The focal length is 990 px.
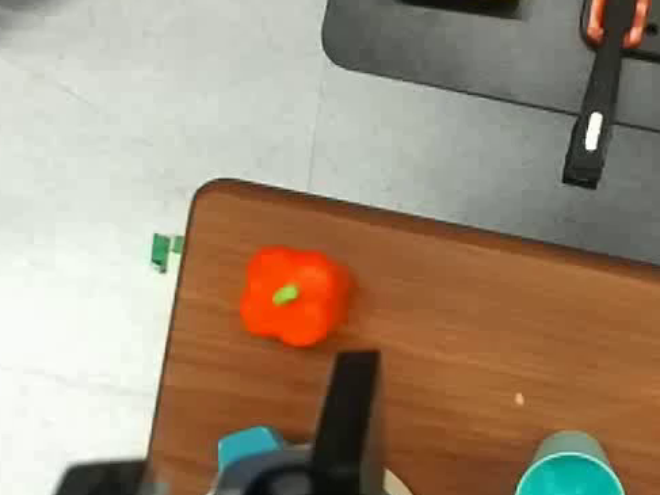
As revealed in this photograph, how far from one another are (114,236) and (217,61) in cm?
26.9

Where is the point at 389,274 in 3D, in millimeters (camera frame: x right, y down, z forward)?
(31, 14, 515)

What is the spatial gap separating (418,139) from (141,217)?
1.255ft

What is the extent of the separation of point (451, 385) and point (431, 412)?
0.018m

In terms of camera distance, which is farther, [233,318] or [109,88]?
[109,88]

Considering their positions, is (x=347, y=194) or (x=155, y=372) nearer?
(x=347, y=194)

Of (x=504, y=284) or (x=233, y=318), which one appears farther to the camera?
(x=233, y=318)

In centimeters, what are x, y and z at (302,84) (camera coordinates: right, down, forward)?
(-3.1, -20.7, 129.4)

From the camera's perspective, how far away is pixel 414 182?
1.259 m

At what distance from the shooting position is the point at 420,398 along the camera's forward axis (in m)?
0.512

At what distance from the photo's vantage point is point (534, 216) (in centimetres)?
121.7

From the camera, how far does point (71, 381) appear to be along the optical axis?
140.3 centimetres

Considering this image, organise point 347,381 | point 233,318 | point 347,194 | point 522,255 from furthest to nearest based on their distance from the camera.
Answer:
point 347,194 → point 233,318 → point 522,255 → point 347,381

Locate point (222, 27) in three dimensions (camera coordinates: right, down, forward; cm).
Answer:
(-13.2, -28.1, 131.8)

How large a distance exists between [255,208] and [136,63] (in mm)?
870

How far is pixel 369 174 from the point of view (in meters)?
1.274

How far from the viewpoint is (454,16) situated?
1.814ft

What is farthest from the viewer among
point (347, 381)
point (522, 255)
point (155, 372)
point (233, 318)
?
point (155, 372)

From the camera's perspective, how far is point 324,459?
0.124 metres

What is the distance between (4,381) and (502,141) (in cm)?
75.1

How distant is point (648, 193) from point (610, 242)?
76 millimetres

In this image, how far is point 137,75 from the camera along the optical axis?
4.432 ft

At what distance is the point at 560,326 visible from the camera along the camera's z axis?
0.493 meters
